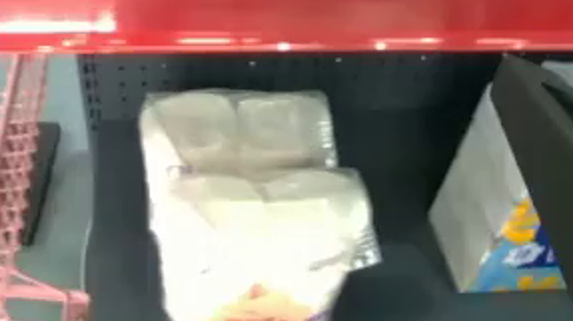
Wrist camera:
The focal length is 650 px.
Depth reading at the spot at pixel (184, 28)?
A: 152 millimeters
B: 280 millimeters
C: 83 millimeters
B
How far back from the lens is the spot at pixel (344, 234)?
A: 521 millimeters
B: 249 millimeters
A
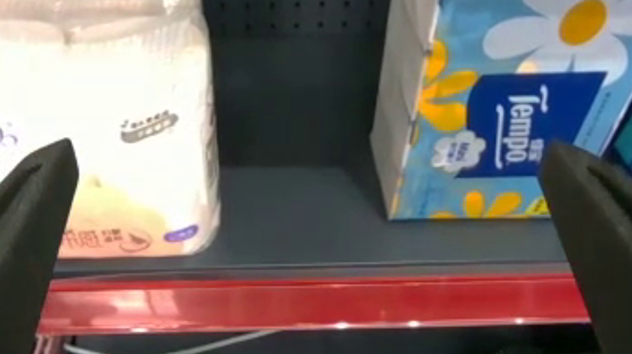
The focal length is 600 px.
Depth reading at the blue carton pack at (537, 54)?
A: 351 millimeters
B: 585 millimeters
A
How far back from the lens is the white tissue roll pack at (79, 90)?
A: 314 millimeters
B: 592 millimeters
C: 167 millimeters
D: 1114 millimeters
A
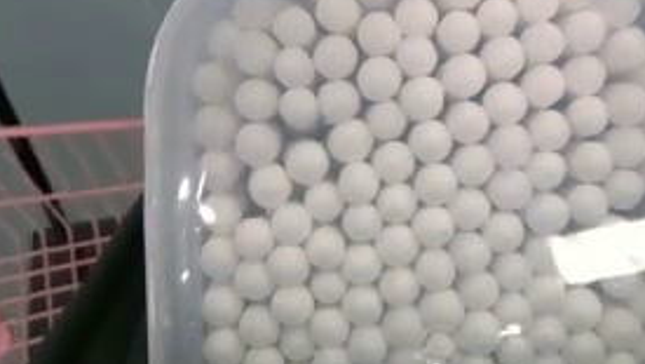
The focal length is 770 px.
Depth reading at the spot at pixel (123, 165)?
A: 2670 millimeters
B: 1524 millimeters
B
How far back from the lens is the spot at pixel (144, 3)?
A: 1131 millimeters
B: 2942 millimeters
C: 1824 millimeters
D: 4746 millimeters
C
